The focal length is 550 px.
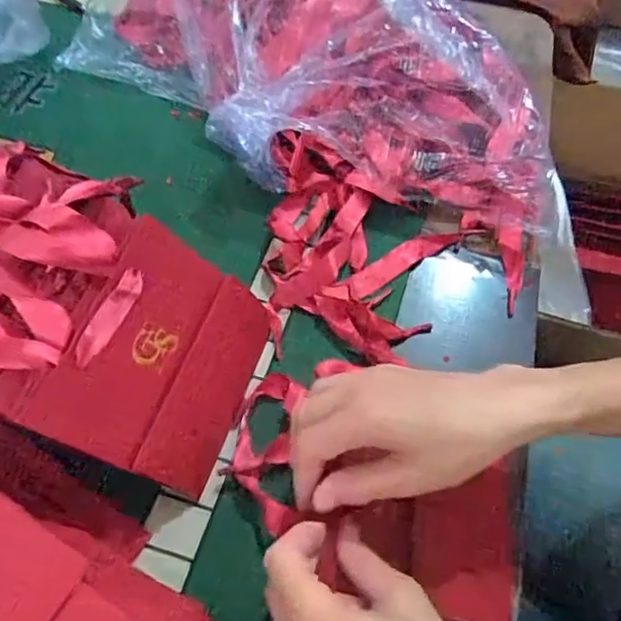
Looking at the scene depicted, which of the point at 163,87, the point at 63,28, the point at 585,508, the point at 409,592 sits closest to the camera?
the point at 409,592

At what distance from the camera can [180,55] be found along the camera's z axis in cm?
54.7

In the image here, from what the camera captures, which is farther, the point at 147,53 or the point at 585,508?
the point at 147,53

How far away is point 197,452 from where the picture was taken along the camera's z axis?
0.391 m

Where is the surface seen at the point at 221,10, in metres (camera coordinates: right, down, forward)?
(-0.084, -0.283, 0.495)

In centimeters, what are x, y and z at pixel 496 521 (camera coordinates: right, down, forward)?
(16.1, 17.7, 49.2)

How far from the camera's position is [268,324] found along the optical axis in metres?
0.435

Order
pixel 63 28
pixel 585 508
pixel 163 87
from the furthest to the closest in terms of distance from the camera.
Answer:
pixel 63 28, pixel 163 87, pixel 585 508

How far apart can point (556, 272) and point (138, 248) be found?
0.592 meters

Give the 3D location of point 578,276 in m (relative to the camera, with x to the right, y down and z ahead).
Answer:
(0.375, -0.049, 0.745)

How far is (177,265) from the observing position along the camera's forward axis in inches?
15.12

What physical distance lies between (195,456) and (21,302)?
0.145 meters

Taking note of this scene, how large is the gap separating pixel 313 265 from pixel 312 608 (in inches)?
9.86

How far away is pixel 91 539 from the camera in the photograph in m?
0.374

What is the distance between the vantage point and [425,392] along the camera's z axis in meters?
0.313

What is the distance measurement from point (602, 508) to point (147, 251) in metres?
0.416

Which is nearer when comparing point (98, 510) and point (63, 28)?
point (98, 510)

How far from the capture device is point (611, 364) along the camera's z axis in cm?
33.9

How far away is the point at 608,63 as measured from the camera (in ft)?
3.861

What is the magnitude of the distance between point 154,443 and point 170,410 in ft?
0.071

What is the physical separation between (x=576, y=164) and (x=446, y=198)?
1.353 ft

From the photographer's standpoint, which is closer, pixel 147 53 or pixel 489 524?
pixel 489 524

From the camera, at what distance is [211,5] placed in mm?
512
